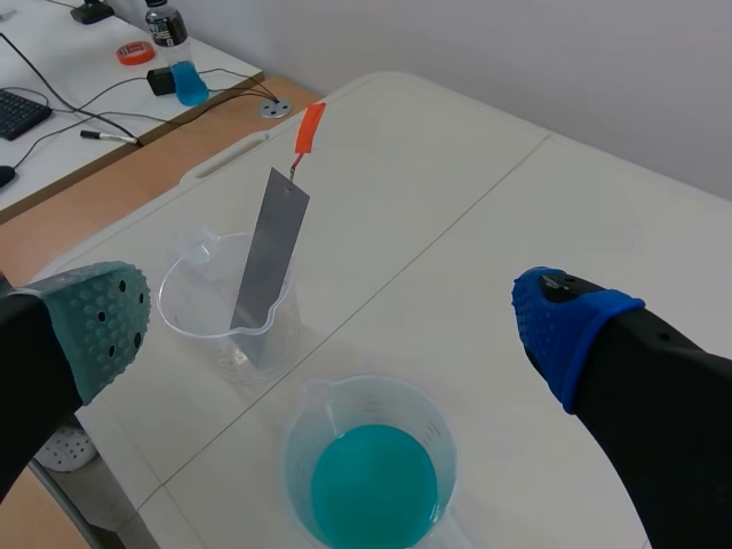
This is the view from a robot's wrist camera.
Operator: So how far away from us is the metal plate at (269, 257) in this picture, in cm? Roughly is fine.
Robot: 32
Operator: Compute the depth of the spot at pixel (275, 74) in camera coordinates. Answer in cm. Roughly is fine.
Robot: 109
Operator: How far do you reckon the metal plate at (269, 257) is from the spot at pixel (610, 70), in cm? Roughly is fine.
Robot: 52
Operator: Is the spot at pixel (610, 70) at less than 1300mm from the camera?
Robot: yes
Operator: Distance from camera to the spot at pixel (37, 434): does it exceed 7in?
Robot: no
